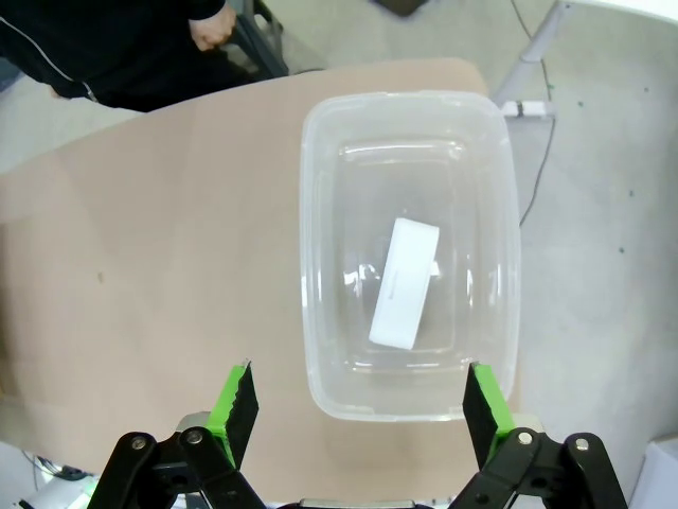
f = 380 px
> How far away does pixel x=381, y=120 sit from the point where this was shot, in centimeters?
41.1cm.
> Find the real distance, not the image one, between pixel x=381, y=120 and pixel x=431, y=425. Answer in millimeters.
381mm.
